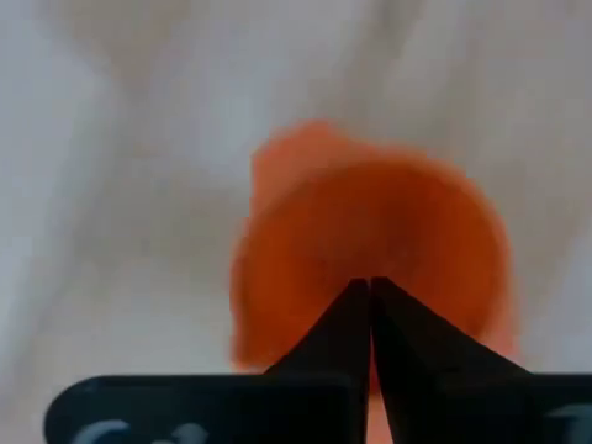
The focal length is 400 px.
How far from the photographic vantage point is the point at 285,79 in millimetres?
106

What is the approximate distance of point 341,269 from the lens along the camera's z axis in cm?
11.7

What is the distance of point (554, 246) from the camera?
111 millimetres

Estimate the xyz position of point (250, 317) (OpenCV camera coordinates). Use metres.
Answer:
(-0.013, 0.029, 0.121)

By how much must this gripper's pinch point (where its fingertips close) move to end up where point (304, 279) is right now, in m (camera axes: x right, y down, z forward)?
(-0.017, -0.003, 0.010)

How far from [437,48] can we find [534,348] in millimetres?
95

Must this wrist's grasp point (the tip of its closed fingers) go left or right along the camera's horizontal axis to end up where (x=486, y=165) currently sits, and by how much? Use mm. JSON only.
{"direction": "right", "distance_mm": 33}

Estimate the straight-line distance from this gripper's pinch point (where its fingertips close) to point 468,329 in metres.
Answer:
0.037

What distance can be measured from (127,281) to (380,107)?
8.8cm

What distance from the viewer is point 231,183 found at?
0.113m

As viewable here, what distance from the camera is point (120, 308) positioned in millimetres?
123

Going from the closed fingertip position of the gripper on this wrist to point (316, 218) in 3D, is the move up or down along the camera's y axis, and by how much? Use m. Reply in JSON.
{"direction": "up", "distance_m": 0.021}

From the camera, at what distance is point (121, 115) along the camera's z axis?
0.363ft

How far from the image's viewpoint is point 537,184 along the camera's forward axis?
10.8 cm

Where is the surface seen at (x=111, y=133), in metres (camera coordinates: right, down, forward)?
(-0.049, -0.024, 0.112)

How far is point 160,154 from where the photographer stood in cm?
11.2

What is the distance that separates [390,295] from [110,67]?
9.2cm

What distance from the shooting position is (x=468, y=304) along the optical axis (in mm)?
117

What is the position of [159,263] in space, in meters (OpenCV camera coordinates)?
(-0.039, 0.012, 0.119)

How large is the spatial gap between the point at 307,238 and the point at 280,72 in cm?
4.6

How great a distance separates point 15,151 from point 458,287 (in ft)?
0.428
